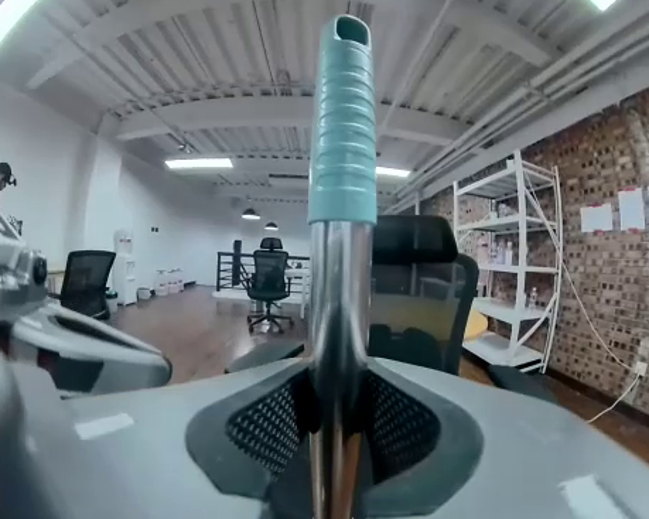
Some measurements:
Query: depth from camera for the ribbed teal grip located at (342,123)
Measure in feet.
Result: Approximately 0.2 ft.
Query: need distance the surface at (412,249) to the metal pole located at (330,364)
Measure in feet.
Result: Approximately 2.2 ft.
Query: How much distance separates the camera from the surface at (283,106) (feet)?
Result: Approximately 7.5 ft.
Query: Find the distance between the surface at (150,170) and the ribbed teal grip located at (342,123). Measure in feet.
Result: Approximately 17.2 ft.
Query: Checking: how far is the surface at (150,170) from my camera right now (feet)?
Result: Approximately 11.5 ft.
Query: What's the depth to the surface at (188,229) (feet)?
Result: Approximately 17.2 ft.
